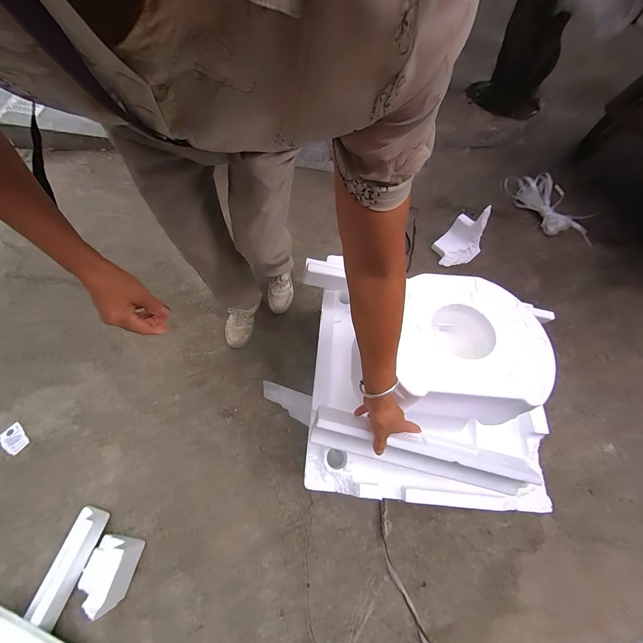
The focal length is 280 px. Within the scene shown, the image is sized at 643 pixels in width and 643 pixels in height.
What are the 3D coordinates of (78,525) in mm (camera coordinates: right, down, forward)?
(-593, 497, 678)

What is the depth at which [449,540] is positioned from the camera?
768 mm

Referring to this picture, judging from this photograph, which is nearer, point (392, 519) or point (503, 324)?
point (503, 324)

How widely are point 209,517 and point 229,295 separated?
0.615m

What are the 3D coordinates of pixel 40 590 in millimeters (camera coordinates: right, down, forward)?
(-641, 613, 634)

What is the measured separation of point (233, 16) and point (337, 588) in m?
1.022

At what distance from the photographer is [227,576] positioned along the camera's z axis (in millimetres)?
709

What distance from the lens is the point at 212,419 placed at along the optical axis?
88.0 centimetres

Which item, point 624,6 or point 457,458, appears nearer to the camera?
point 457,458

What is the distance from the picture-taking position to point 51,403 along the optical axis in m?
0.871

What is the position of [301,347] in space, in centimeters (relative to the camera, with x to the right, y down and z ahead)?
(-7.2, 9.5, 101.4)

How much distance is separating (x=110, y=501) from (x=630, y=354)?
1729 mm

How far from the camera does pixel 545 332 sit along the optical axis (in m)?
0.520

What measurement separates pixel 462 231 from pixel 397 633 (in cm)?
124.7

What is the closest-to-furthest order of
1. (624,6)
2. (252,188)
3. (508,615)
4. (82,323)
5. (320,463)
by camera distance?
(252,188)
(320,463)
(508,615)
(82,323)
(624,6)

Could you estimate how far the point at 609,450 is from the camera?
89.3cm

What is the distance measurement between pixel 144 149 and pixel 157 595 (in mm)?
980

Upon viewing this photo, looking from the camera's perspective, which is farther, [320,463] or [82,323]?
[82,323]

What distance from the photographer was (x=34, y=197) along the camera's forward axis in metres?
0.315

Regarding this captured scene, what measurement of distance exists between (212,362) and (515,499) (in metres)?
0.916

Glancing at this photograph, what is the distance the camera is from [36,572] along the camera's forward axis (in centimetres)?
69.2

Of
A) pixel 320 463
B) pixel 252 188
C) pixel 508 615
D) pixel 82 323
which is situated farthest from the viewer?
pixel 82 323

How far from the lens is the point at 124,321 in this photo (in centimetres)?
36.8
